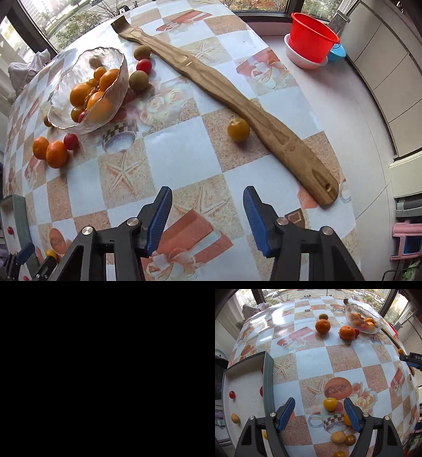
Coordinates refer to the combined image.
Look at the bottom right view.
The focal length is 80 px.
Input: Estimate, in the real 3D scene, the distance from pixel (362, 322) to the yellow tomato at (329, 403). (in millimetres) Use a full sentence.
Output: The actual distance between pixel (362, 322) and the yellow tomato at (329, 403) is close to 197 mm.
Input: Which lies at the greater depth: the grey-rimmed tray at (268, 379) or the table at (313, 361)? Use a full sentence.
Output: Out of the grey-rimmed tray at (268, 379) and the table at (313, 361), the one further from the camera is the table.
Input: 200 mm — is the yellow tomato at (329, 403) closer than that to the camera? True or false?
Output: true
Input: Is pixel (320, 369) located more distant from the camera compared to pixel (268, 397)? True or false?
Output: true
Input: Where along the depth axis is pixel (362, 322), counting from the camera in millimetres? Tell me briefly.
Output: The photo places pixel (362, 322) at a depth of 137 mm.
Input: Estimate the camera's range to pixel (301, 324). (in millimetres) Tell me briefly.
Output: In camera coordinates, pixel (301, 324) has a depth of 188 mm.
